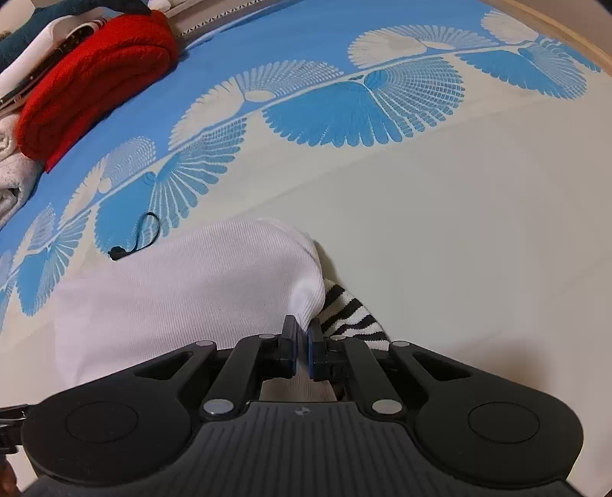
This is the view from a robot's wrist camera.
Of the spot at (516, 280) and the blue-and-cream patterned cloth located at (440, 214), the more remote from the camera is the blue-and-cream patterned cloth located at (440, 214).
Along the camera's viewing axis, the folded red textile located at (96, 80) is 50.9 cm out.
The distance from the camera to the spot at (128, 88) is 58.9 cm.
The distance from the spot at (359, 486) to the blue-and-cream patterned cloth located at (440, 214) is 20.7 cm.
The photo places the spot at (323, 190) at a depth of 24.5 cm.
